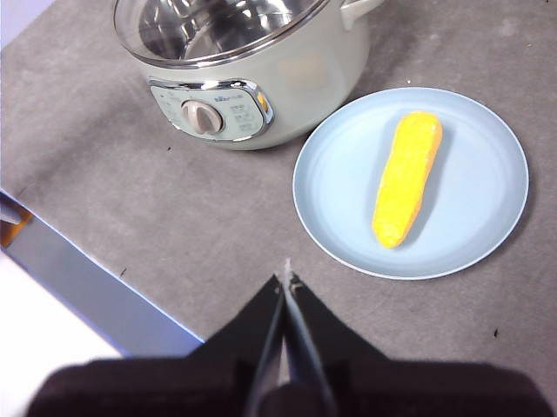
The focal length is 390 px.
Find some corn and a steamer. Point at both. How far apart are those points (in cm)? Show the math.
Corn: pixel (405, 177), depth ≈ 33.5 cm
Steamer: pixel (296, 77), depth ≈ 34.9 cm
Difference across the image ≈ 12.9 cm
Depth difference = 34.9 - 33.5 = 1.4 cm
Distance = √(difference across the image² + depth difference²) = √(12.9² + 1.4²) = 13.0 cm
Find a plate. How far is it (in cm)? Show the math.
Pixel: (487, 174)
Edges: (292, 184), (528, 184)
Size in pixels = 528 - 292 = 236 px
Actual size ≈ 19.9 cm
Depth = focal length · actual size / size in pixels = 390 · 19.9 / 236 = 32.9 cm
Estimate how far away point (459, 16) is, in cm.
45.9
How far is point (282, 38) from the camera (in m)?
0.32
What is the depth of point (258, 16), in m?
0.48
